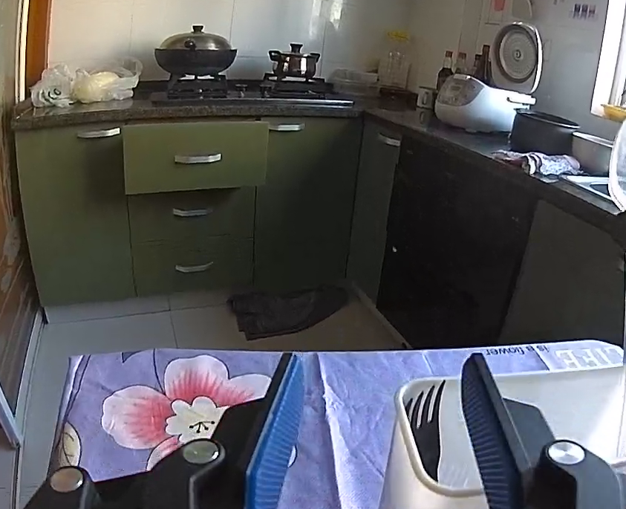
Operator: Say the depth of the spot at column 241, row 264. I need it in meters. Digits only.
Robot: 1.737
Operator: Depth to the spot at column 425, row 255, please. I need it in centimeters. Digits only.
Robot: 136.3
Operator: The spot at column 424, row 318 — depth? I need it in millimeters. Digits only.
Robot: 1410
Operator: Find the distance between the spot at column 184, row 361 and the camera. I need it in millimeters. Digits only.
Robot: 425
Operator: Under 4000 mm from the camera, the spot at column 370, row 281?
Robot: Yes.
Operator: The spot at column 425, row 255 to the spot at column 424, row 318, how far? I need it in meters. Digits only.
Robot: 0.205
